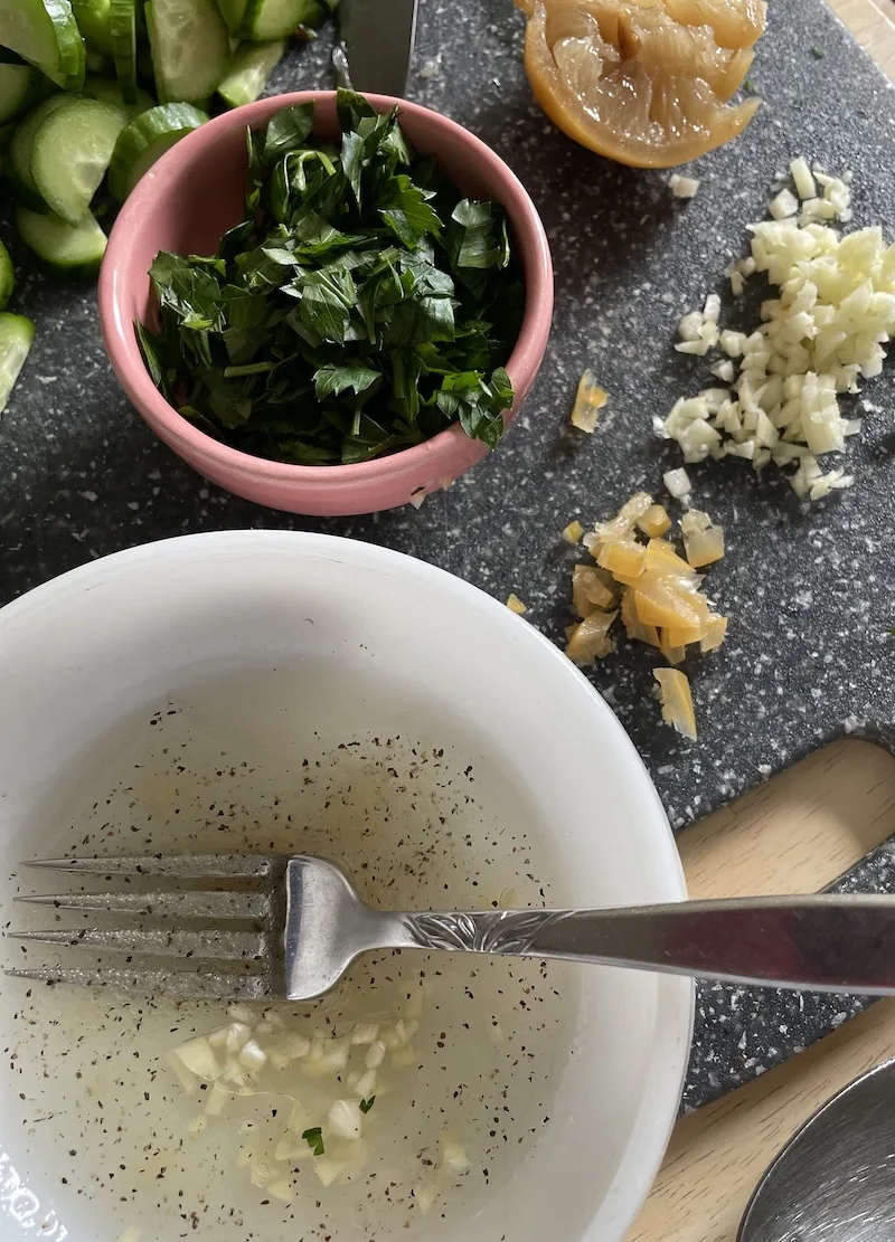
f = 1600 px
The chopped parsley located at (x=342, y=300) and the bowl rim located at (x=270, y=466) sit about 4 cm from each other.
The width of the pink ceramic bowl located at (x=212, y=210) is 9 cm.
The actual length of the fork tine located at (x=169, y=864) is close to 5 cm.
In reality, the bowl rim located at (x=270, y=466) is 9 cm wide.
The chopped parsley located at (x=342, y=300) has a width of 8 cm.
